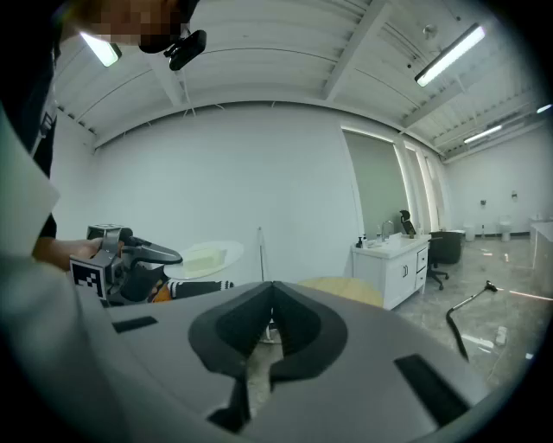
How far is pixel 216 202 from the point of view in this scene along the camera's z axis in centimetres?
120.0

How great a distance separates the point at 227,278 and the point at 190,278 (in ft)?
3.69

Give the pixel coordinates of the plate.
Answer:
(207,253)

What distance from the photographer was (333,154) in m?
1.45

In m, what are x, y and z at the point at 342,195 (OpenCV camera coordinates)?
(0.757, -0.239, 1.398)

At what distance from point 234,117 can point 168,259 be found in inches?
69.25

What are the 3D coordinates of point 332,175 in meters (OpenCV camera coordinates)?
(0.643, -0.482, 1.410)

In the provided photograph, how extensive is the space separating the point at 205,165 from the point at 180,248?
88.2cm

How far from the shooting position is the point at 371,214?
159.2 centimetres

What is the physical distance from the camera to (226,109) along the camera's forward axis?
1330mm

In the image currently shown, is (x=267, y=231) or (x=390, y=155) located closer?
(x=267, y=231)

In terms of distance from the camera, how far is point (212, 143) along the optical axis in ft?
4.13

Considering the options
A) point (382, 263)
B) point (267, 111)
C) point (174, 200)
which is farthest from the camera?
point (267, 111)

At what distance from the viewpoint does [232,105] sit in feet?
4.41

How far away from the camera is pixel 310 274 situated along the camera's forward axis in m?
1.25

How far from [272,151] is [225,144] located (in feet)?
1.72

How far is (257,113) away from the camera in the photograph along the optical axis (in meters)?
1.38

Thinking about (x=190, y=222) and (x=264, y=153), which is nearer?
(x=190, y=222)
